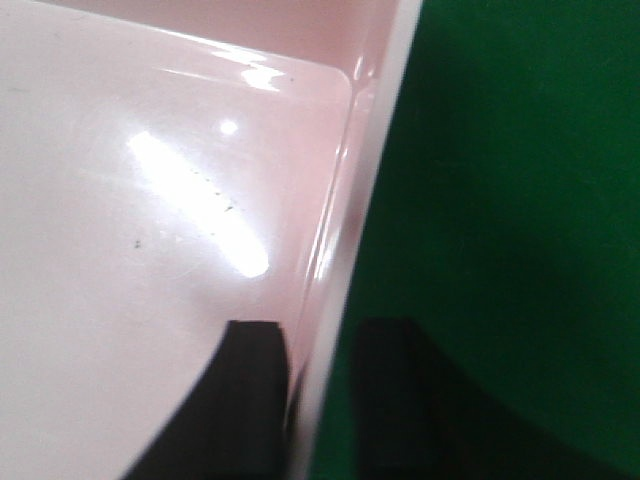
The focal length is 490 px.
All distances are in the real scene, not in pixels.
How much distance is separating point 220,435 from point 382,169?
0.511 ft

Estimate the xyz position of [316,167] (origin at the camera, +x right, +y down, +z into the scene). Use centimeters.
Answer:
(-0.1, -2.3, 19.9)

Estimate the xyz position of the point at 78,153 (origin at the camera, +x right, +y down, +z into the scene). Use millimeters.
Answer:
(-95, -28, 199)

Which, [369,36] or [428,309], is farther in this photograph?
[428,309]

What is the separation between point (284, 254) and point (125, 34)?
0.361ft

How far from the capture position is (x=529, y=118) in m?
0.207

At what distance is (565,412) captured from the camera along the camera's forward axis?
0.208 metres

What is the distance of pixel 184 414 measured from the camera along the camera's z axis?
0.247ft

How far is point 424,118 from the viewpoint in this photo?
0.687ft

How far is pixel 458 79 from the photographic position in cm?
20.8

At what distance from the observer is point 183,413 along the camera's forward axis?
0.076 metres

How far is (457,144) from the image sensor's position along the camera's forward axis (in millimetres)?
209

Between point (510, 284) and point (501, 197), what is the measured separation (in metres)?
0.037

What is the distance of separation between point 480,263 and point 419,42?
0.096 metres

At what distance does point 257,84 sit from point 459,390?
0.154 m

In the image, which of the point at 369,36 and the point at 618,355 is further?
the point at 618,355

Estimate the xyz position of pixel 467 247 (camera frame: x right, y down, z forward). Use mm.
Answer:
(63, 10, 209)

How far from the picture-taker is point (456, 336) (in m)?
0.210

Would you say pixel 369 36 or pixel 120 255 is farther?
pixel 120 255

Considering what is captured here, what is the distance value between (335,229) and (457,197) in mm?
54

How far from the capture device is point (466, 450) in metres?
0.064
